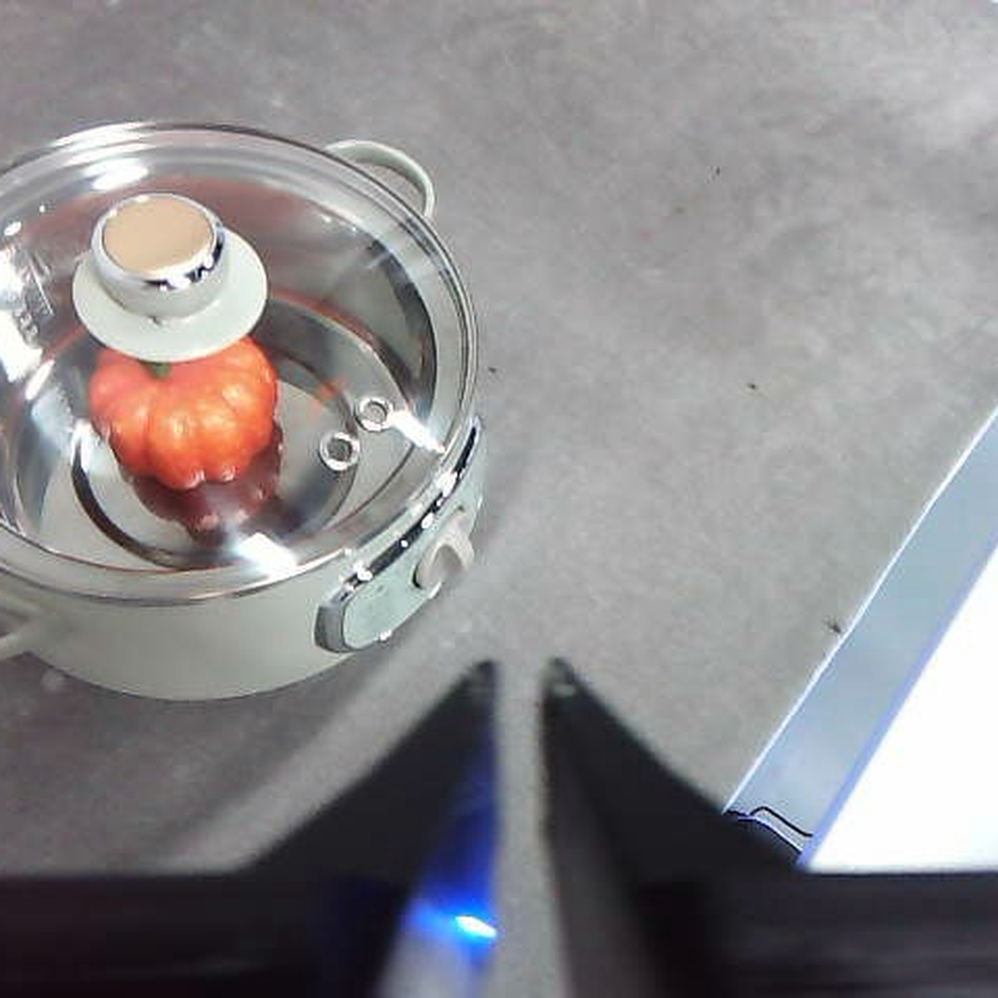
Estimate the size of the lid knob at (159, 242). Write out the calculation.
Actual size ~ 4.6 cm
Opposite edges: (159, 194), (159, 317)
Apparent size = 317 - 194 = 123 px
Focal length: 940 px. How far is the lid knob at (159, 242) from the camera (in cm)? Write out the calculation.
Distance = focal length * actual size / apparent size = 940 * 4.6 / 123 = 35.2 cm
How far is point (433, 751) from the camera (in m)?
0.145
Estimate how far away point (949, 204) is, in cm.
69.3
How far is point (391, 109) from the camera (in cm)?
66.8
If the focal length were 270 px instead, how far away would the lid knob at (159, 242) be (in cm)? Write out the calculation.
Distance = focal length * actual size / apparent size = 270 * 4.6 / 123 = 10.1 cm
